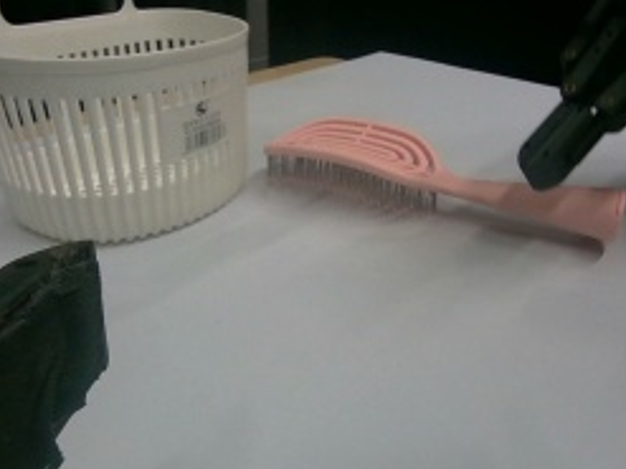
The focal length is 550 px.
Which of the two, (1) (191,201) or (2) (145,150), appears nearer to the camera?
(2) (145,150)

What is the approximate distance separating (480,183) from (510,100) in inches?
11.35

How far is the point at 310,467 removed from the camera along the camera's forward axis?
0.184 m

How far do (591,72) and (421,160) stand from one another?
11.0 cm

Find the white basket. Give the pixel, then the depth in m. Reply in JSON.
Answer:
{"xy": [100, 130], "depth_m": 0.269}

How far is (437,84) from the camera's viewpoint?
0.616 m

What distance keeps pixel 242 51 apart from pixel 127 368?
0.602 ft

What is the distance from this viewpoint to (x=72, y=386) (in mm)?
78

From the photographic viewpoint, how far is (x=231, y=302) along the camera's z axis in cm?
26.3

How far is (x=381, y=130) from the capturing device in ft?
1.215

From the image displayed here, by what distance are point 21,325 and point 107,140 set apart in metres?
0.224

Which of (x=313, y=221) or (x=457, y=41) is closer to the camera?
(x=313, y=221)

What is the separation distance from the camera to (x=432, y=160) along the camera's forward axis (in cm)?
34.9

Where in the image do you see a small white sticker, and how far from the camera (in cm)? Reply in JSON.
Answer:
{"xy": [206, 130], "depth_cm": 30.5}

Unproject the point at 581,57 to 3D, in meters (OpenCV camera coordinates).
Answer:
(0.138, -0.091, 0.280)

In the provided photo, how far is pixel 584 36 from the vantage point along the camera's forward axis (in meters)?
0.282

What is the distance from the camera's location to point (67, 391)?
78 mm

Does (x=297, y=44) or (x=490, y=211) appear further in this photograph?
(x=297, y=44)

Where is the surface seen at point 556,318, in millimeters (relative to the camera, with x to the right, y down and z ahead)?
(115, 40, 258)
